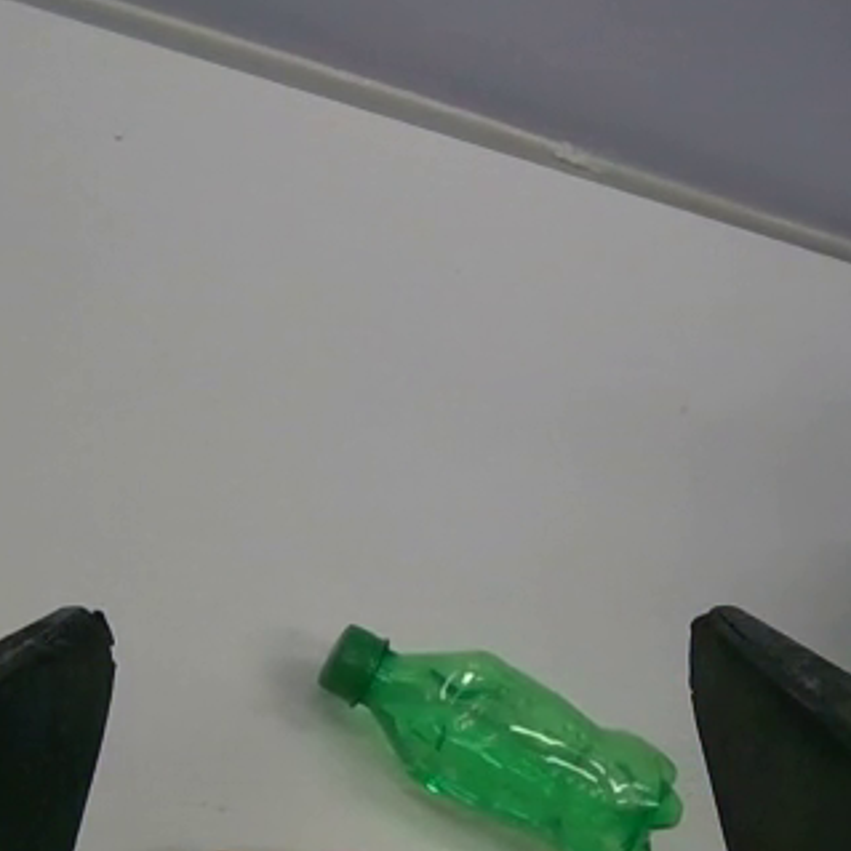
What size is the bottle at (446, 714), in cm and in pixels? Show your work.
Real span ≈ 15.3 cm
Edges: (334, 651), (652, 831)
Span in the image = sqrt((652 - 334)^2 + (831 - 651)^2) = 365 px
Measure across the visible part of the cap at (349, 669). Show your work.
Real span ≈ 2.8 cm
Edges: (337, 694), (369, 632)
Span in the image = sqrt((369 - 337)^2 + (694 - 632)^2) = 70 px
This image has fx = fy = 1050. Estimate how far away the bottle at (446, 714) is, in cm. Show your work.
Distance from the camera = focal length * real span / span in the image = 1050 * 15.3 / 365 = 44.0 cm
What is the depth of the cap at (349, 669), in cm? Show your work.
Distance from the camera = focal length * real span / span in the image = 1050 * 2.8 / 70 = 42.0 cm
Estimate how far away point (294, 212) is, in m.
0.605
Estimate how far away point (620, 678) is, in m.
0.526
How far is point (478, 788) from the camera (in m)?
0.431
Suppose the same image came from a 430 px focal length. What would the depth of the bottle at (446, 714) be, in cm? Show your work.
Distance from the camera = focal length * real span / span in the image = 430 * 15.3 / 365 = 18.0 cm
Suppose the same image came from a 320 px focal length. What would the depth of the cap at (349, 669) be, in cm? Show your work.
Distance from the camera = focal length * real span / span in the image = 320 * 2.8 / 70 = 12.8 cm
